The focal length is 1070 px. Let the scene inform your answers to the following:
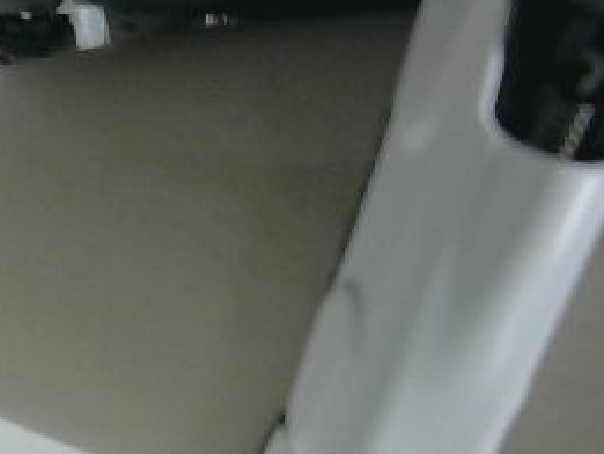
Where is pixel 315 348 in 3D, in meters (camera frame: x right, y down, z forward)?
(0.001, 0.010, 0.090)

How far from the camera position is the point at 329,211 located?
0.350 feet

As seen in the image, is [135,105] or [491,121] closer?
[491,121]

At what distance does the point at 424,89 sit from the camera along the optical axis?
0.078 metres

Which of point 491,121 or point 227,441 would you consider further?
point 227,441

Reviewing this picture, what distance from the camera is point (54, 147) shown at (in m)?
0.124

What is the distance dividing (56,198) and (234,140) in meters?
0.023

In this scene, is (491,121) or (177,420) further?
(177,420)

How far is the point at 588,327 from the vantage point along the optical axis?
100mm

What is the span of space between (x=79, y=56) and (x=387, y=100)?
4.6cm

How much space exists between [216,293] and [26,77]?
4.4cm

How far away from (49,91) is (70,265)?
0.078 ft

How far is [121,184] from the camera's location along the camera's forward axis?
0.118m

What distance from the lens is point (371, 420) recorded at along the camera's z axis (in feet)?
0.277

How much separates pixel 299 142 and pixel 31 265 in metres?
0.036

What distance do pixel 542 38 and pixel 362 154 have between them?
3.6 centimetres

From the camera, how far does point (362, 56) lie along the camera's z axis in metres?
0.111

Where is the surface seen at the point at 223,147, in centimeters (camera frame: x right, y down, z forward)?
(-0.8, -0.8, 11.3)

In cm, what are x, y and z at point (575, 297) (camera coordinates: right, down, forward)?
(2.4, 0.6, 10.0)

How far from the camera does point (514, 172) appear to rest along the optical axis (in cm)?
7.5

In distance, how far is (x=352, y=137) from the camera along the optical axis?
10.7 centimetres
